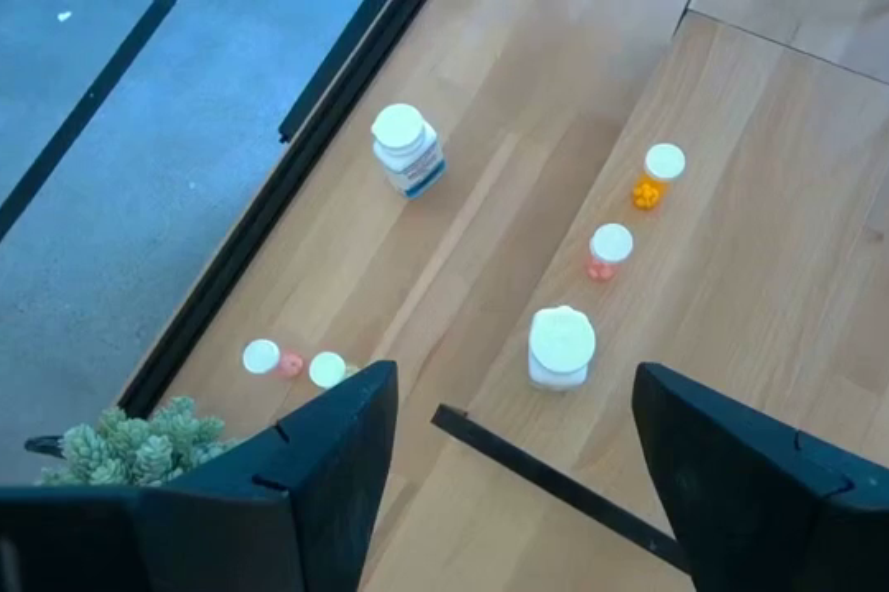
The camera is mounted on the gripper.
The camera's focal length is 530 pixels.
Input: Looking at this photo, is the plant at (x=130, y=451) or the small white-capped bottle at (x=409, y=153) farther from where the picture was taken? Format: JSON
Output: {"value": "small white-capped bottle"}
